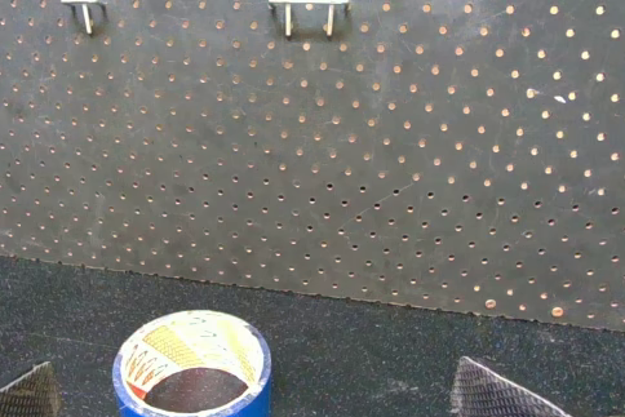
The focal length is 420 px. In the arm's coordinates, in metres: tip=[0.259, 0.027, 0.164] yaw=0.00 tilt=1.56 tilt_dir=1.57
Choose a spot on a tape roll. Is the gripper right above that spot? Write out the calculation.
Tape roll: pixel (194, 386)
Going straight down, the gripper lands: below the image
Gap right in the image ≈ -0.043 m
Gap up in the image ≈ 0.134 m
Image right, in the arm's axes = (cos(yaw), sin(yaw)) = (cos(0.00), sin(0.00)) = (1.000, 0.000)
Image up, in the arm's axes = (-sin(yaw), cos(yaw)) = (0.000, 1.000)
Move = gap right · image right + gap up · image up = -0.043 · (1.000, 0.000) + 0.134 · (0.000, 1.000) = (-0.043, 0.134) m
Target = tip + move = (0.259, 0.027) + (-0.043, 0.134) = (0.216, 0.161) m
Length of the move = √((-0.043)² + 0.134²) = 0.141 m
Lined up (within 0.02 m)? 0.141 ≥ 0.02, so no
